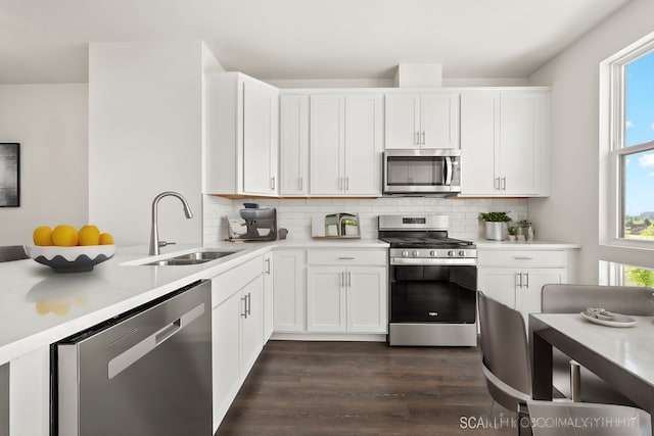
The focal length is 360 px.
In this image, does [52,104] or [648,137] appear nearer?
[648,137]

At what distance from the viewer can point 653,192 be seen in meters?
2.53

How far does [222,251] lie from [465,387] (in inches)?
77.2

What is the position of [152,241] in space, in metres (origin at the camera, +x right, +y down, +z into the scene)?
(-1.02, 0.14, 2.13)

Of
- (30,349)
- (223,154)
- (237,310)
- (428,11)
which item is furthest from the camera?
(223,154)

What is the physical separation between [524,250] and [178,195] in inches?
116

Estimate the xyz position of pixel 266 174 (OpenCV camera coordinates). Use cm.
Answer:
(-58, -42, 348)

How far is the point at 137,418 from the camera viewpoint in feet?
3.26

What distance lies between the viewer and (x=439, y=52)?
11.1 ft

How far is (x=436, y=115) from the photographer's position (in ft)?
11.9

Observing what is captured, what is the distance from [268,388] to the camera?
242 centimetres

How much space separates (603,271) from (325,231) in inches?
97.5

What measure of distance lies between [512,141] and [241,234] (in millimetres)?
2872

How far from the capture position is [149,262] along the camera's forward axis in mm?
1946

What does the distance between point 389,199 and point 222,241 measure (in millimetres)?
1820

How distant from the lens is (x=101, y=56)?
3.16 m

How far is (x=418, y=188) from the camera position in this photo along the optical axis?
3.57 m

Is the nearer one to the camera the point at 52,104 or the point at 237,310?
the point at 237,310

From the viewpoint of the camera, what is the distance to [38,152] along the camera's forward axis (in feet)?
13.3

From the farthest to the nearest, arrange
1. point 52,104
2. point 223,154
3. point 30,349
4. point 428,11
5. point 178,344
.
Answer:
point 52,104 > point 223,154 > point 428,11 > point 178,344 > point 30,349

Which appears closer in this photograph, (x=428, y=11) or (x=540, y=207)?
(x=428, y=11)

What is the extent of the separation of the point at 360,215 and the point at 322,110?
118 centimetres

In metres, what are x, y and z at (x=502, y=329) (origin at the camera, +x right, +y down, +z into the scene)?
(0.68, 0.43, 1.40)
